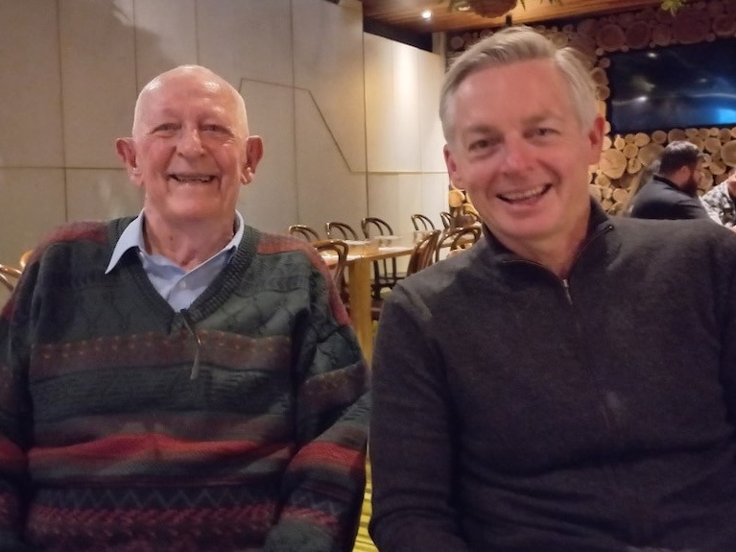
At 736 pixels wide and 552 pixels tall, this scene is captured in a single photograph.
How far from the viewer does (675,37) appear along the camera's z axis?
7.68m

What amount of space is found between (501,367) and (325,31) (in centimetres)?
611

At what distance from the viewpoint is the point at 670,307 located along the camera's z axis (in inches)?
46.8

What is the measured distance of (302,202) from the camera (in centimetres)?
656

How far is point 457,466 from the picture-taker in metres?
1.24

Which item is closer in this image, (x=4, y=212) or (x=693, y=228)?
(x=693, y=228)

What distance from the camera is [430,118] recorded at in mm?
8402

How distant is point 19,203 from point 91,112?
76cm

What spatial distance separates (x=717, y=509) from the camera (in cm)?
114

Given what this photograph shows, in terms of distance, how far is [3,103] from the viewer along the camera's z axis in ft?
14.0

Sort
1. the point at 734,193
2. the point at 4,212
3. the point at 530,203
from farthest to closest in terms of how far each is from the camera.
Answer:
1. the point at 734,193
2. the point at 4,212
3. the point at 530,203

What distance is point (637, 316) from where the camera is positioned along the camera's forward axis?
1.19 metres

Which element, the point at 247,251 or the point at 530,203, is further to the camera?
the point at 247,251

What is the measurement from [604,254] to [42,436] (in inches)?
38.8

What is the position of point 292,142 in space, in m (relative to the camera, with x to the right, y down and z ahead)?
(-0.62, -1.10, 6.45)

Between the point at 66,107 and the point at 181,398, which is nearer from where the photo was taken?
the point at 181,398

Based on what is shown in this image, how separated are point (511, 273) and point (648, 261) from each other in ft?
0.69

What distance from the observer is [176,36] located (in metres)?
5.38

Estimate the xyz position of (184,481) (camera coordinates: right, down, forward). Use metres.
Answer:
(-0.30, 0.34, 1.29)

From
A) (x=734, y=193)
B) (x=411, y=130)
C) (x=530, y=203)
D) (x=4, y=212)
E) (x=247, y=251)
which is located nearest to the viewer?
(x=530, y=203)

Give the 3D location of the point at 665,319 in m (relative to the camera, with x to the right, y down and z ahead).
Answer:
(0.44, 0.06, 1.18)

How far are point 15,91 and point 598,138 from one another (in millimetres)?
3928

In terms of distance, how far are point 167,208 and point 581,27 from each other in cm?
742
